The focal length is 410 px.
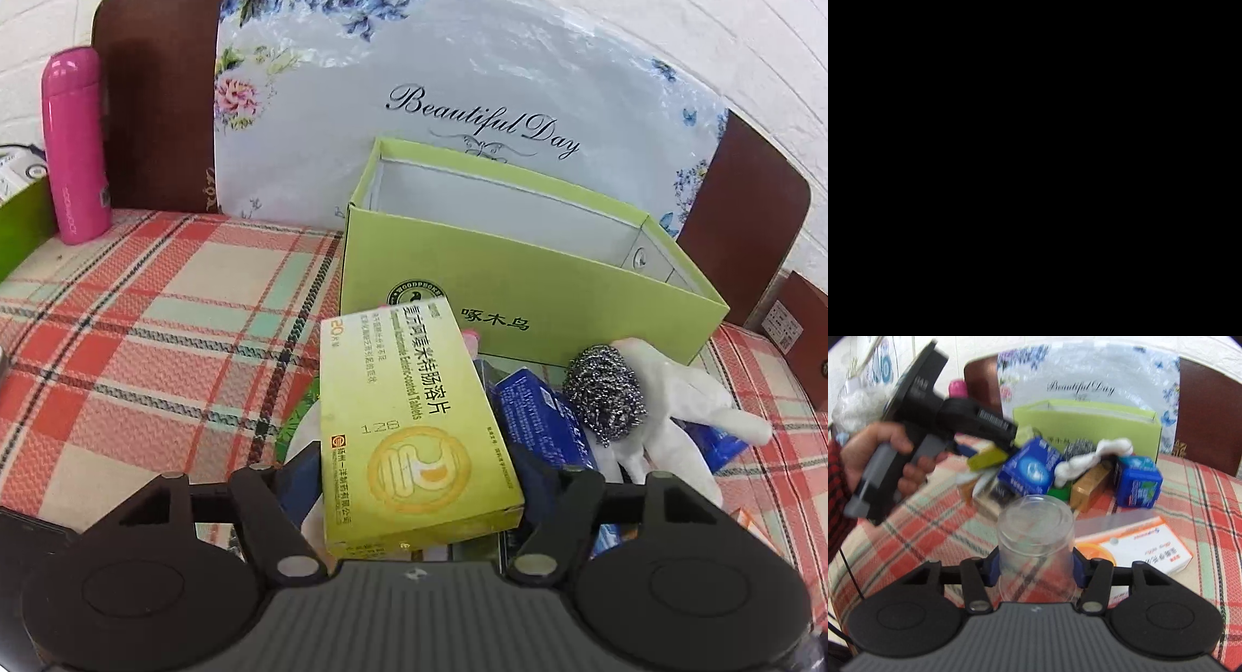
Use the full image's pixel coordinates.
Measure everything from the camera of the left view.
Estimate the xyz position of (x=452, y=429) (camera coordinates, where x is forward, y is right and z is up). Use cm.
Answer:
(12.8, 1.3, -3.1)

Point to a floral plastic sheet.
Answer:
[474,66]

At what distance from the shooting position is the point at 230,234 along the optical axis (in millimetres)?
326

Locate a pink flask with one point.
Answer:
(74, 146)

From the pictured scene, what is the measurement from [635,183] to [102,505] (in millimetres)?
479

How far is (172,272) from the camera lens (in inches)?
10.72

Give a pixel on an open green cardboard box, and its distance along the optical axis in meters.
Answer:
[529,287], 0.232 meters

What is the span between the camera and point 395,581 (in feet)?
0.18

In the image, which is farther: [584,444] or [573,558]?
[584,444]

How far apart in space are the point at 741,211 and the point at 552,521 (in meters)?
0.48

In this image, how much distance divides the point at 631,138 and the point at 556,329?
0.717 feet

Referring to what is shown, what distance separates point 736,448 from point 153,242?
480 mm

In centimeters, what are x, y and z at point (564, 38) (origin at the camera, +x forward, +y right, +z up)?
(25.1, 12.5, 25.1)

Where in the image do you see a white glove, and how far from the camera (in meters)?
[670, 401], 0.192 meters

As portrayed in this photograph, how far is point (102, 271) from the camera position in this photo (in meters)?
0.26

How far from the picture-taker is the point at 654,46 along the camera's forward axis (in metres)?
0.26

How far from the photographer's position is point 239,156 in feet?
1.05

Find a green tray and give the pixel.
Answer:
[15,228]

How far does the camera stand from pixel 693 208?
1.134 ft

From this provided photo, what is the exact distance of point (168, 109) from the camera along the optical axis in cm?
28.4

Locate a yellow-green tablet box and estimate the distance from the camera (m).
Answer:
(415, 417), 0.133 m

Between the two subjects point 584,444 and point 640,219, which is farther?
point 640,219

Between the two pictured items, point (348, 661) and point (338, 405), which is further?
point (338, 405)
